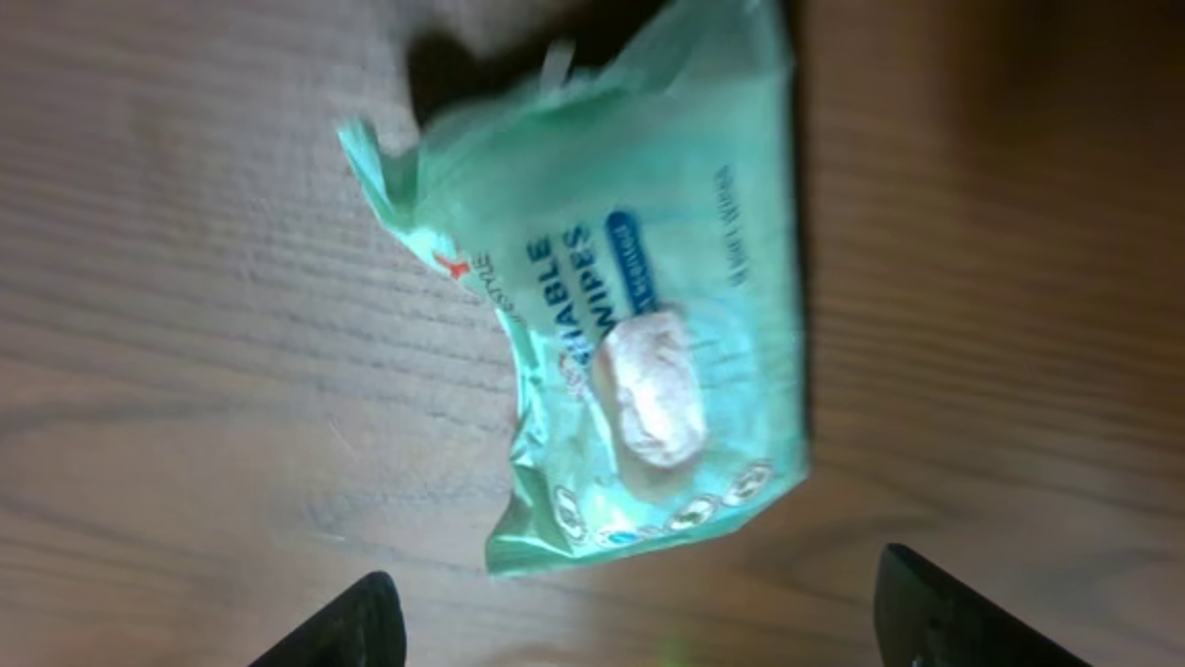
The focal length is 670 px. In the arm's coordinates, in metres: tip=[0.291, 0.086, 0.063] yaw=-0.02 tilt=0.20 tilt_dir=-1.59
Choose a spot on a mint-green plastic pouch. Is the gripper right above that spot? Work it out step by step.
Mint-green plastic pouch: at (587, 195)
Going straight down, the gripper lands at: (620, 390)
Error right in the image: about -0.005 m
Error up in the image: about 0.042 m
Image right, in the arm's axes = (cos(yaw), sin(yaw)) = (cos(-0.02), sin(-0.02)) = (1.000, -0.020)
Image up, in the arm's axes = (-sin(yaw), cos(yaw)) = (0.020, 1.000)
Move = error right * image right + error up * image up = -0.005 * (1.000, -0.020) + 0.042 * (0.020, 1.000) = (-0.004, 0.042) m
Goal = tip + move = (0.291, 0.086) + (-0.004, 0.042) = (0.287, 0.128) m
Length of the move = sqrt((-0.004)^2 + 0.042^2) = 0.042 m
Lined up (within 0.02 m)? 0.042 >= 0.02, so no
